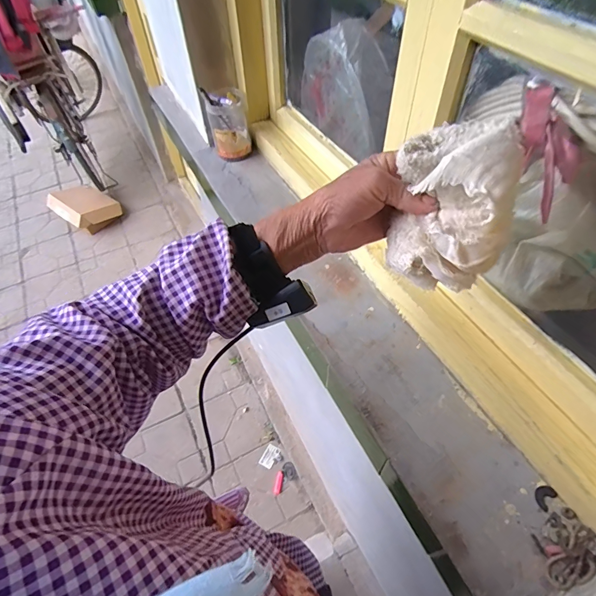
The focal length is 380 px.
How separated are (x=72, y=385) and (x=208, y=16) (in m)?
0.809

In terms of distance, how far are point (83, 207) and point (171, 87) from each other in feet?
4.929

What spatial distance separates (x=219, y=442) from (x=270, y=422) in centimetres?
22.9

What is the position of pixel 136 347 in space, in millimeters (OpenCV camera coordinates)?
(-144, 45, 338)

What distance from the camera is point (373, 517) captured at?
1.225 m

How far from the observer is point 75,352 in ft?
0.952

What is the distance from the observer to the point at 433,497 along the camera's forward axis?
0.436 m

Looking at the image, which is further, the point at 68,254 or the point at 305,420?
the point at 68,254

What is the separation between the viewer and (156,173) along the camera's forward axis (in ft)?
8.786

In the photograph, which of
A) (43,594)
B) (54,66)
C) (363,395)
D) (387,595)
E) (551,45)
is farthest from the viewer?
(54,66)

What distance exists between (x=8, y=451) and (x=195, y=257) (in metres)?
0.208

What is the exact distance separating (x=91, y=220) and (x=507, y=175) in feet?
7.953

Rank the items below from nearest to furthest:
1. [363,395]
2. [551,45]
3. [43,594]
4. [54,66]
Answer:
[43,594]
[551,45]
[363,395]
[54,66]

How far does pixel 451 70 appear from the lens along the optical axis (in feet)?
1.380

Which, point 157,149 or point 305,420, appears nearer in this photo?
point 305,420

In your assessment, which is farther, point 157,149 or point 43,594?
point 157,149

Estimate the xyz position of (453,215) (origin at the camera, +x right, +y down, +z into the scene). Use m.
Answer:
(0.133, -0.070, 0.330)

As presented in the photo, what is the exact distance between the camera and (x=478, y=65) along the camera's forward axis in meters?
0.409

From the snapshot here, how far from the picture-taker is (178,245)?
14.66 inches

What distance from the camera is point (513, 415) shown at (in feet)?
1.469

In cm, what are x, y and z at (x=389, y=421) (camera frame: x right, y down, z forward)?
(11.9, 16.3, 49.2)

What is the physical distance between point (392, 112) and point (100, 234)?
7.703 ft

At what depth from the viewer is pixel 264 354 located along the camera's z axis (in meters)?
1.569
